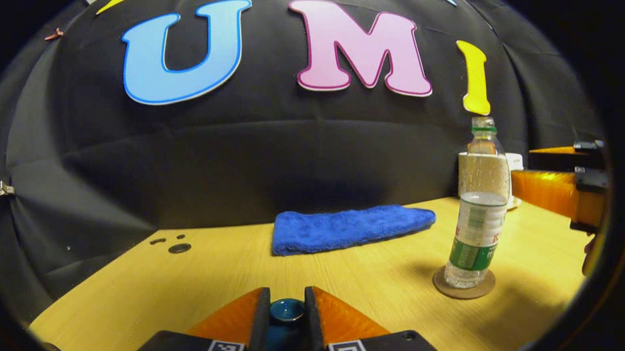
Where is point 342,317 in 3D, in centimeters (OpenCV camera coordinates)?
(1.9, 8.6, 9.2)

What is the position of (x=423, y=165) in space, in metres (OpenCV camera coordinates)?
(0.310, -0.038, 0.547)

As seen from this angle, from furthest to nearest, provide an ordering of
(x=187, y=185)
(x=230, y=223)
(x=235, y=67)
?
(x=230, y=223), (x=187, y=185), (x=235, y=67)

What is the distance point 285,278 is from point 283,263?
0.06 meters

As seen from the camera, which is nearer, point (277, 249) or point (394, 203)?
point (277, 249)

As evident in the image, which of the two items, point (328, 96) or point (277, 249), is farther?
point (328, 96)

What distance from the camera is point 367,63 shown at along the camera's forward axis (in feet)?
1.37

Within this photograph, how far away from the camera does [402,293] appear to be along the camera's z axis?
22.3 cm

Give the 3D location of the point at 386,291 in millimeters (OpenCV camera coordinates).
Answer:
(104, 170, 234)

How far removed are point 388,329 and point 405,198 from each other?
472 millimetres

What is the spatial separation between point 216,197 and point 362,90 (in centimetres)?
44.8

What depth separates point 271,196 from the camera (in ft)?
1.68

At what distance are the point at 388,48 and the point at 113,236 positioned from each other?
3.171 feet

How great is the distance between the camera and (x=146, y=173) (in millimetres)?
414

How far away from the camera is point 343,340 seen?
0.226 ft

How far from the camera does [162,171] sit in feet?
1.39

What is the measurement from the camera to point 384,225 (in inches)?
16.66

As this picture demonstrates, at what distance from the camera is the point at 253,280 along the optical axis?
0.29 m

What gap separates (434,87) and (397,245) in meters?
0.47

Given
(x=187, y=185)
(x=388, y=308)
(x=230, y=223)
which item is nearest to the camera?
(x=388, y=308)

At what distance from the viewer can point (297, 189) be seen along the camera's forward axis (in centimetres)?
51.2

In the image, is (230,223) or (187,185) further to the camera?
(230,223)

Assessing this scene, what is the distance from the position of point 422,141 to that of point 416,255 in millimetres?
343
